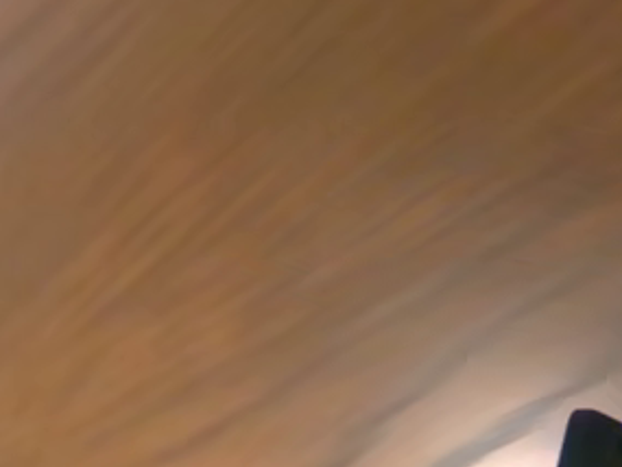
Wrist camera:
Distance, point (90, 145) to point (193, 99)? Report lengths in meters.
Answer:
0.048
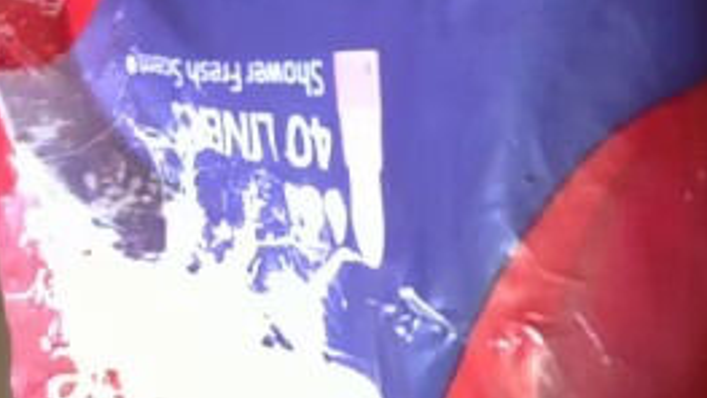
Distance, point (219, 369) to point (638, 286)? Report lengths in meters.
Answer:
0.079
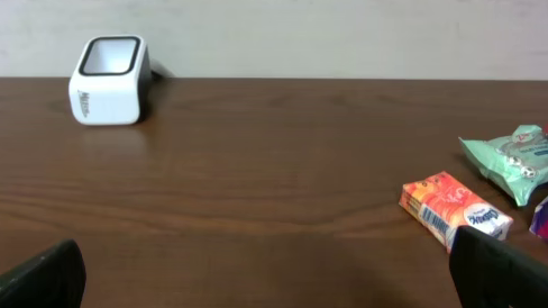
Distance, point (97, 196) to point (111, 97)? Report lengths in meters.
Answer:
0.137
